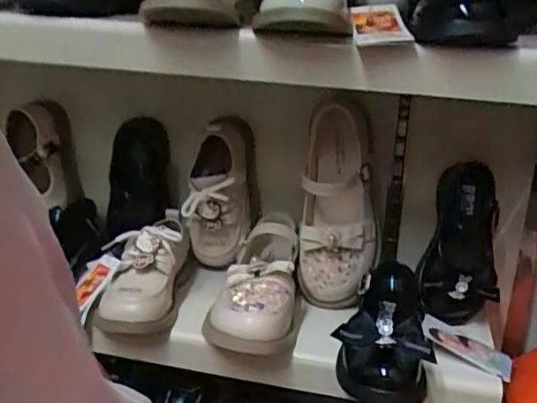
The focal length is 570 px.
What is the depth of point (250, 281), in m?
0.592
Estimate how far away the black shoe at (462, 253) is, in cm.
59.7
